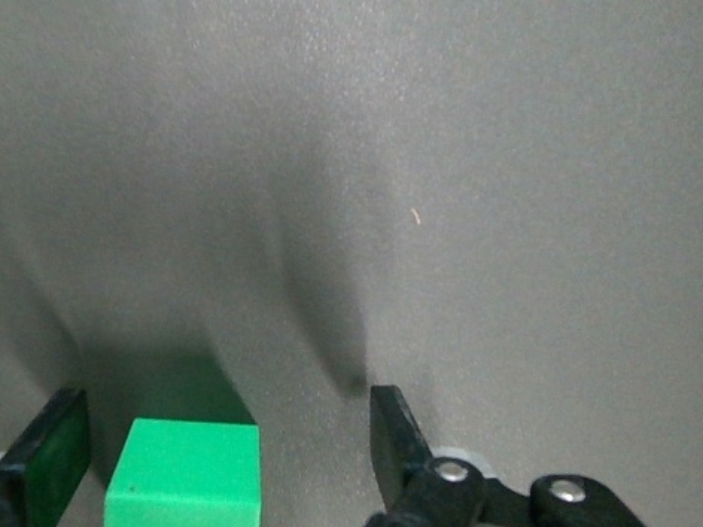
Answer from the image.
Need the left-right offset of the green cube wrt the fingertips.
8 mm left
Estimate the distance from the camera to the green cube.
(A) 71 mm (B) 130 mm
(B)
